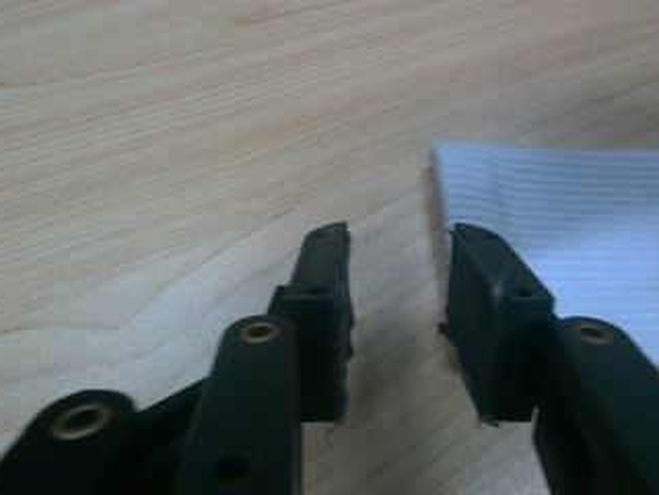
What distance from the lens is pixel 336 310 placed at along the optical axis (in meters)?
0.075

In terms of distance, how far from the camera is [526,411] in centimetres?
7.5

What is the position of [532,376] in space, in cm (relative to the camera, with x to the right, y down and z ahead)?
(3.4, 2.2, 7.3)

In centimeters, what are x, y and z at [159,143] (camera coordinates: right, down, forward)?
(-5.7, -3.5, 15.3)

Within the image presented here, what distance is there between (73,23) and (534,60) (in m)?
0.182

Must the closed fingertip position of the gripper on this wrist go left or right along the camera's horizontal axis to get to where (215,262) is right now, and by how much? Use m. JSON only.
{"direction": "left", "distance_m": 0.050}

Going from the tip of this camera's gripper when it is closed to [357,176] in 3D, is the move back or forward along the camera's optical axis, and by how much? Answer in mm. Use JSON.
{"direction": "forward", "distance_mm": 33}

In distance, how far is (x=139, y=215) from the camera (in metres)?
0.140

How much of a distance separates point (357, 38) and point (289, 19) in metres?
0.029

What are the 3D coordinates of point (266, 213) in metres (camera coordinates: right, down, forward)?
(-0.019, -0.010, 0.139)

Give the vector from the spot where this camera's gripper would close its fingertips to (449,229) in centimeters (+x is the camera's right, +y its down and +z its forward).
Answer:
(1.7, -1.1, 1.4)

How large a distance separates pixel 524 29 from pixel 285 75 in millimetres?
99

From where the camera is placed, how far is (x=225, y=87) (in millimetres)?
164

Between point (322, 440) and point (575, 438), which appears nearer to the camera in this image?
point (575, 438)

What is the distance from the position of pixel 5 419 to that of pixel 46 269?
41 millimetres

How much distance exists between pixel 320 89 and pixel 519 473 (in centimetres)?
13.5

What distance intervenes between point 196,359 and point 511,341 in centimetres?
8.1

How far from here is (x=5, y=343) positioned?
0.402 ft

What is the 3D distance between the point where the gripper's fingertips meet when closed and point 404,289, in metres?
0.016

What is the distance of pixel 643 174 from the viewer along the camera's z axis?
0.448 feet

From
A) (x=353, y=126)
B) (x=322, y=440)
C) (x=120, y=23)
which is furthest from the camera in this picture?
(x=120, y=23)

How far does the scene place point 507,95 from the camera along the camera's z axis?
159 mm

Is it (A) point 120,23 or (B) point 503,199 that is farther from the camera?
(A) point 120,23

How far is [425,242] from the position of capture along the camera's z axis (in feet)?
0.435

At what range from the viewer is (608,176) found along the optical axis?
0.449 ft

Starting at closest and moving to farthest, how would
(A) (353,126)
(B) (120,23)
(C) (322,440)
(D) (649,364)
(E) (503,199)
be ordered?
(D) (649,364)
(C) (322,440)
(E) (503,199)
(A) (353,126)
(B) (120,23)

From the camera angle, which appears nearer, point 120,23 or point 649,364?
point 649,364
